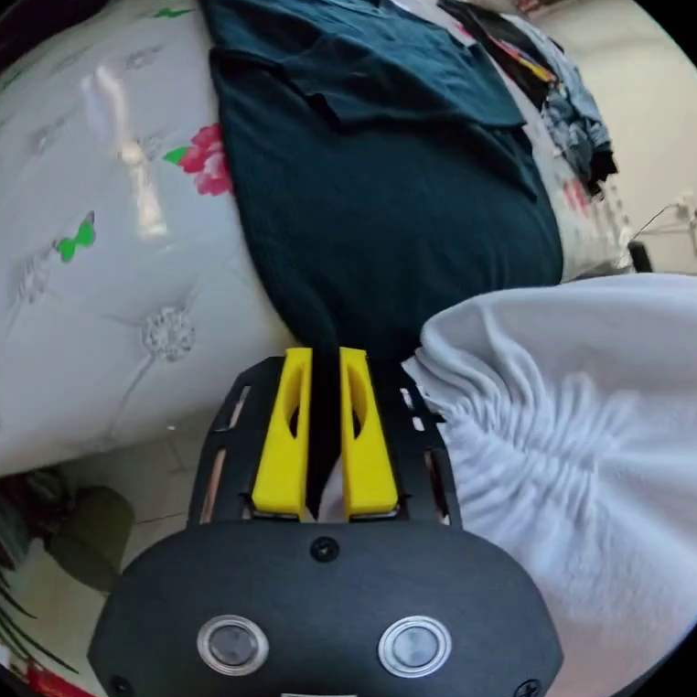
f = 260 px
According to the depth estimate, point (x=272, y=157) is 16 centimeters from the camera.
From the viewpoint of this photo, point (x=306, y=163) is 17 centimeters away.
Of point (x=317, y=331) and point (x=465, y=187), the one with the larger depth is point (x=465, y=187).
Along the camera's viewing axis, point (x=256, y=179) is 16 centimeters out.
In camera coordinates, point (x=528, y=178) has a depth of 30 centimeters.
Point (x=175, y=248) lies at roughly 14 centimeters from the camera.
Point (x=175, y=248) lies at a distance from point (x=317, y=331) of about 11 centimeters.
